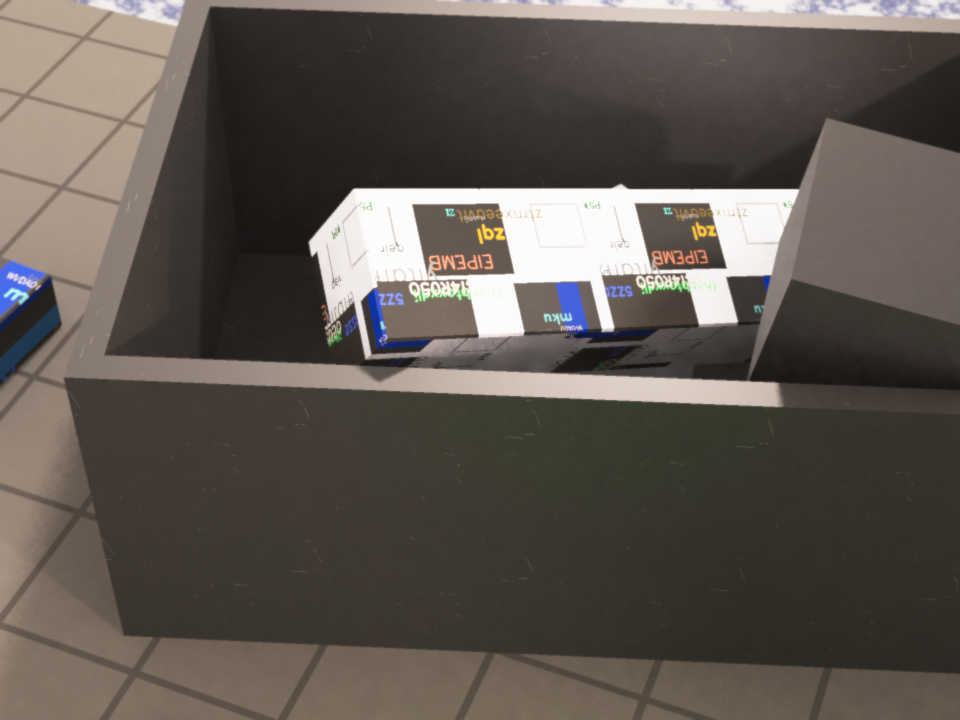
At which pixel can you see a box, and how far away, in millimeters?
(547,277), 489 millimeters

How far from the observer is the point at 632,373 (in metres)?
0.586

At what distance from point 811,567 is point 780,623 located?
29 mm

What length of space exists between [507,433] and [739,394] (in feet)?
0.216

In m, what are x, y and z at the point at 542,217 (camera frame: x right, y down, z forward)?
(0.019, -0.043, 0.496)

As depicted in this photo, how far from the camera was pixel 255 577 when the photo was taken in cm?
51.5

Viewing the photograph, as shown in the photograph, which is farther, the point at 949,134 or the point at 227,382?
the point at 949,134

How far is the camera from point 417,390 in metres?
0.455

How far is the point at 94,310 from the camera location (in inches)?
18.75

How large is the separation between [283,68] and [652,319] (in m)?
0.192

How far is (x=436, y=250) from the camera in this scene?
0.475 m

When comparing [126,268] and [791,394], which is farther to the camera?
[126,268]

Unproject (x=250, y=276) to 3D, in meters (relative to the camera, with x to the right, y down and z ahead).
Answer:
(-0.093, -0.034, 0.664)

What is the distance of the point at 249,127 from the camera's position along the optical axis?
63.0 centimetres

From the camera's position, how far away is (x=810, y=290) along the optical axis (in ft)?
1.489

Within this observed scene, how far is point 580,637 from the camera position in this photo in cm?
52.9

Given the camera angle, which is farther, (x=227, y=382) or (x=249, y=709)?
(x=249, y=709)

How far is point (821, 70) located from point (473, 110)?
0.424ft
